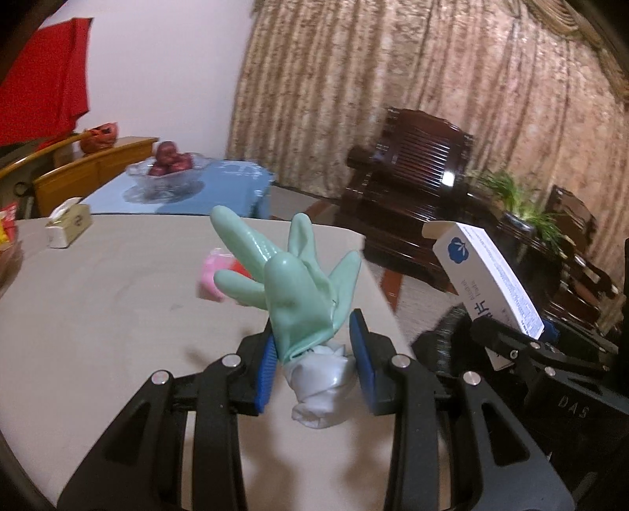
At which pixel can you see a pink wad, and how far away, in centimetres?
(208,268), 31.3 cm
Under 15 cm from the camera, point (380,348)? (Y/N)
Y
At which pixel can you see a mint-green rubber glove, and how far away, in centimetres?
(295,283), 9.9 cm
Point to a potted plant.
(515,200)
